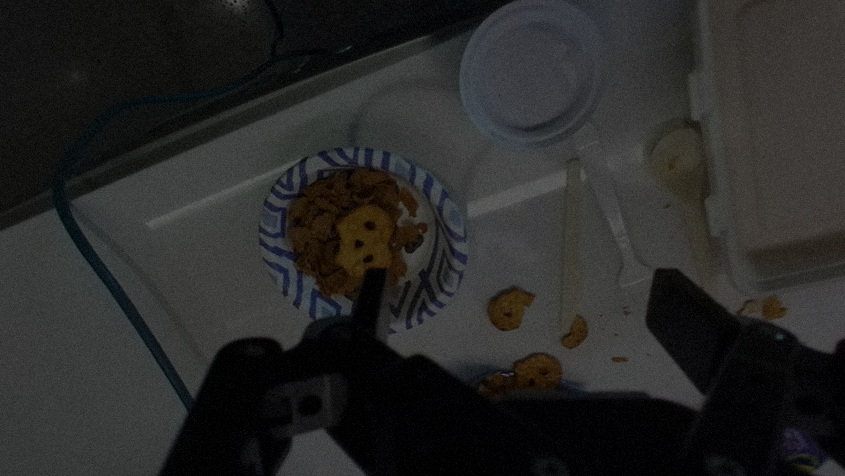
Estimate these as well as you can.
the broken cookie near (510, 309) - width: 3.1 centimeters
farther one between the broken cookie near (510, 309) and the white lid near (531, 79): the broken cookie
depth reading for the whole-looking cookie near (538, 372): 42.4 centimeters
